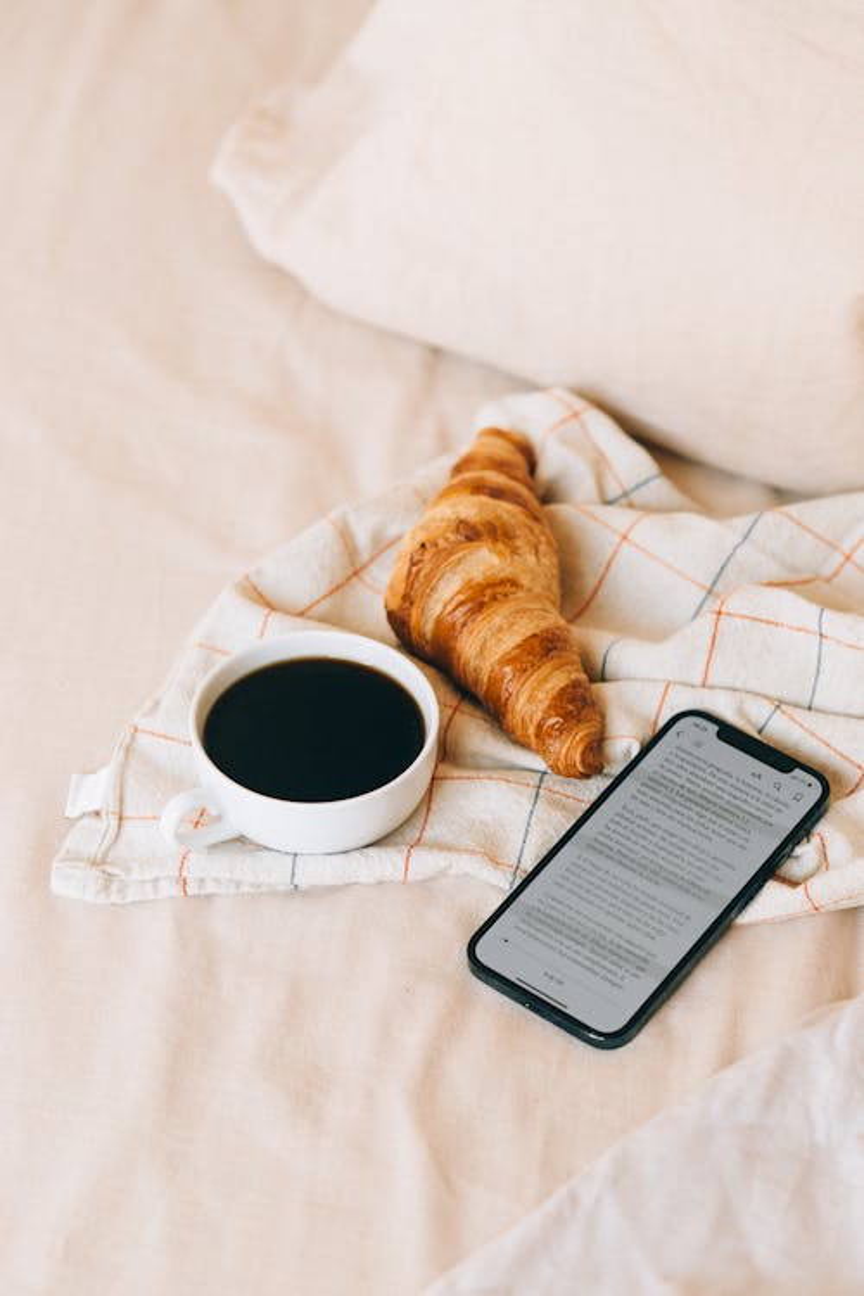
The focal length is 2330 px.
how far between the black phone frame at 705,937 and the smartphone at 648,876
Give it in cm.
It comes to 3.1 centimetres.
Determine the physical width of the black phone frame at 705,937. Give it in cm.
Around 6.2 centimetres across.
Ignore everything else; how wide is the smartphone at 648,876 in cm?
Close to 6.3 centimetres.
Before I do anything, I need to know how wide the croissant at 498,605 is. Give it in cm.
Just about 6.3 centimetres.
